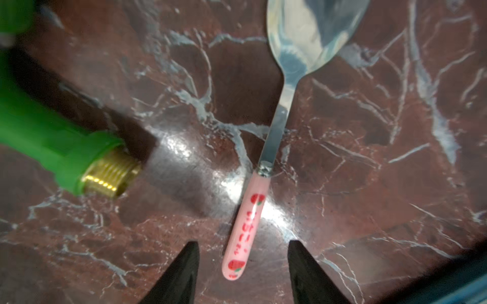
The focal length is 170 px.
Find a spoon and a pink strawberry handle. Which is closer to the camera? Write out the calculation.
Spoon: at (315, 39), depth ≈ 6.2 cm
Pink strawberry handle: at (239, 246), depth ≈ 10.3 cm
Depths: 6.2 < 10.3
Answer: spoon
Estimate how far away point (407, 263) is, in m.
0.13
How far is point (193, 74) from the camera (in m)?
0.08
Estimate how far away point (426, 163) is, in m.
0.10
